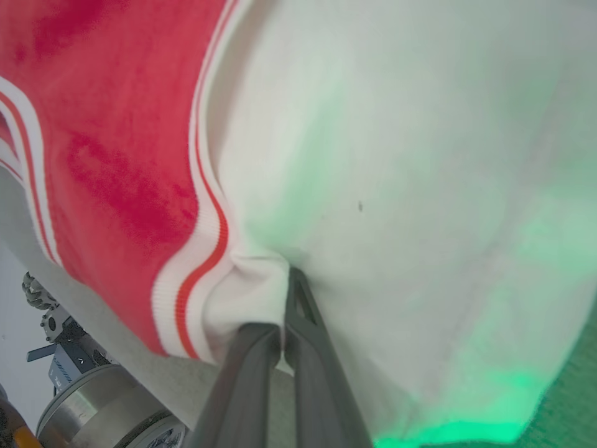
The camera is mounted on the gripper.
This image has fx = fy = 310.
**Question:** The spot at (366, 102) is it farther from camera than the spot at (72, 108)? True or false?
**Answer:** false

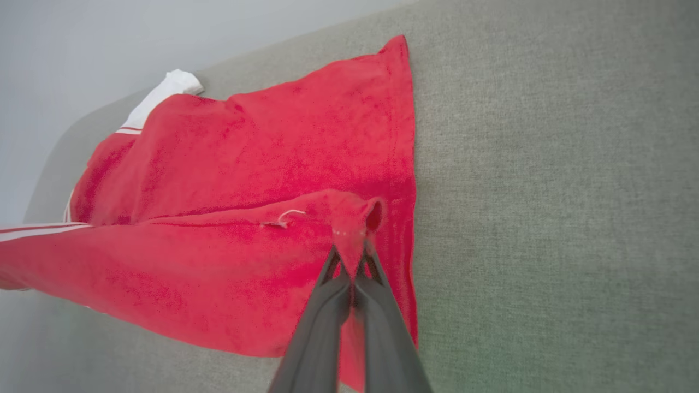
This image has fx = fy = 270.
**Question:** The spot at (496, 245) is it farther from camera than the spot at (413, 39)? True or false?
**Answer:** false

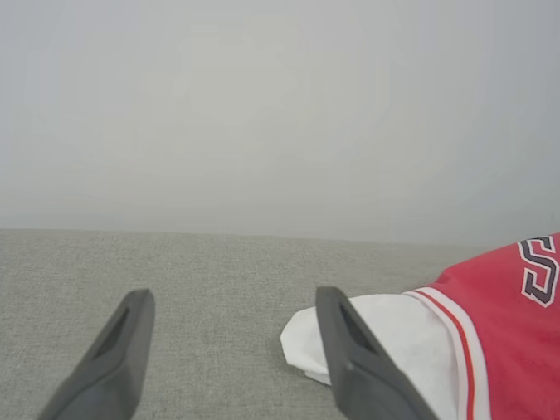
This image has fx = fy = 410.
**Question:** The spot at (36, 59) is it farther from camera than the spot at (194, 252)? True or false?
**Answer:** true

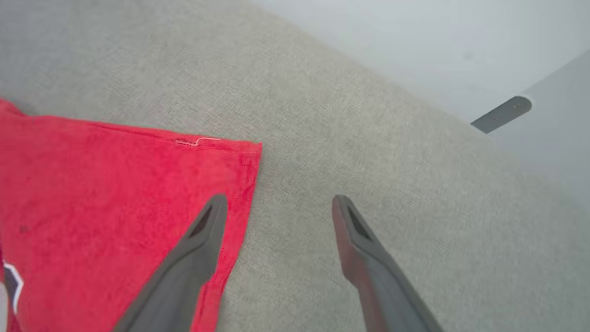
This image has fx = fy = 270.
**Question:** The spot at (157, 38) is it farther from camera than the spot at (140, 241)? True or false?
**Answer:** true

